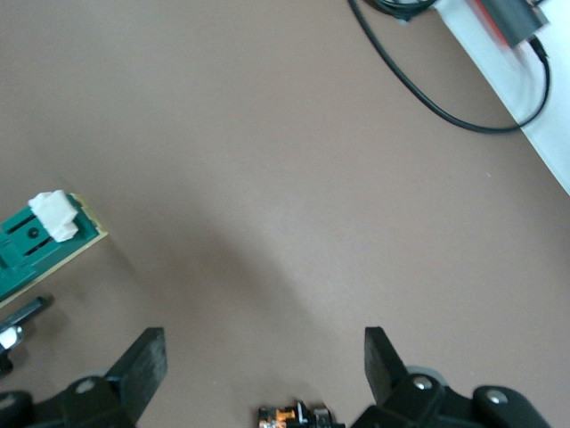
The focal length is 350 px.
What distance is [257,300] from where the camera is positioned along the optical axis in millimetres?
324

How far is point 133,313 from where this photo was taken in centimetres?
31.1

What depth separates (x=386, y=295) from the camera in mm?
337

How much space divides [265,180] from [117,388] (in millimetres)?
238

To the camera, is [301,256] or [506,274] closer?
[301,256]

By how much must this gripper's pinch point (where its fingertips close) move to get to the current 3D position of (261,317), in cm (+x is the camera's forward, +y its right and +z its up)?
(15.9, -1.3, -3.6)

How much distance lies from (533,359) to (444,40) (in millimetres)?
343

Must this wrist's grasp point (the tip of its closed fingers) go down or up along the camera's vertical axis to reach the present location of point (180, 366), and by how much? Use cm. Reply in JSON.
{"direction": "down", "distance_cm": 7.8}

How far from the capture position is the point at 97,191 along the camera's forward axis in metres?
0.313

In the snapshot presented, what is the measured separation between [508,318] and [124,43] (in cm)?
46.6

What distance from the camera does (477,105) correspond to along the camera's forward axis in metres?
0.358

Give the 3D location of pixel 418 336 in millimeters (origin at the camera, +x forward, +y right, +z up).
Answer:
(338, 129, -120)

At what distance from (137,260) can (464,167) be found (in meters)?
0.334

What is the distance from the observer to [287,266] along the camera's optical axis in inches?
12.92

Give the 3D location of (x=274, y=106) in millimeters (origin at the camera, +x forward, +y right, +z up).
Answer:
(335, -12, 106)

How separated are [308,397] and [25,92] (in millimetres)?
384

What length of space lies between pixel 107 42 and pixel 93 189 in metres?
0.140

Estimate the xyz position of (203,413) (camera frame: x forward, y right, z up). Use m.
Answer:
(0.312, -0.077, -0.181)

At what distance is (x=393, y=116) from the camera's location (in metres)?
0.348

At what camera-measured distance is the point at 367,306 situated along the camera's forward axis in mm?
334

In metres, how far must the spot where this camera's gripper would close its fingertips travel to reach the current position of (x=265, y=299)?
0.162

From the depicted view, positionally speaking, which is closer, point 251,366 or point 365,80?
point 251,366

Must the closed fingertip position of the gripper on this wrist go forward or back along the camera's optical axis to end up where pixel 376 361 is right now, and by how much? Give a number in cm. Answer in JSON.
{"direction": "back", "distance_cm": 3.3}

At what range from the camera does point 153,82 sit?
0.324 metres

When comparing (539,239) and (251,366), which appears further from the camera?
(539,239)
